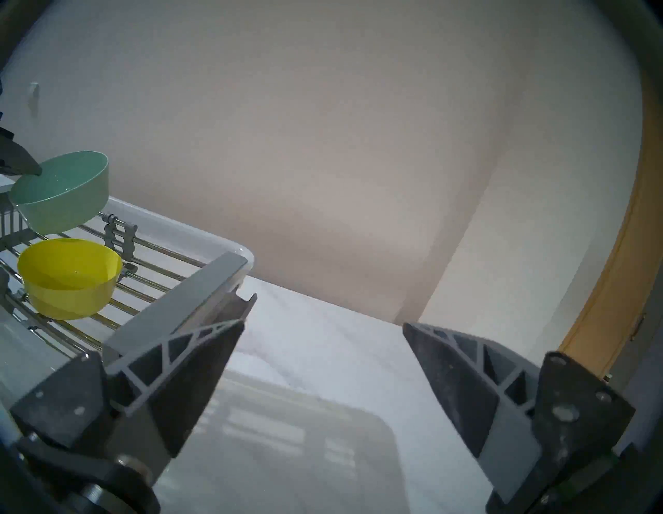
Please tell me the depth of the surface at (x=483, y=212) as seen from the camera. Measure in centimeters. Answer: 99.7
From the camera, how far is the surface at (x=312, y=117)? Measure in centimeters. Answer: 90.9
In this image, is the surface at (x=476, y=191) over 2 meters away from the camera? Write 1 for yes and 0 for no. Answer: 0
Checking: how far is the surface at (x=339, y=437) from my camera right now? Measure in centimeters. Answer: 38.9
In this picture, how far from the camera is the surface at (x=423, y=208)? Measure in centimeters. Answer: 103.8
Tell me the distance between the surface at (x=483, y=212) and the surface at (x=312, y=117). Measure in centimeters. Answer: 78.8
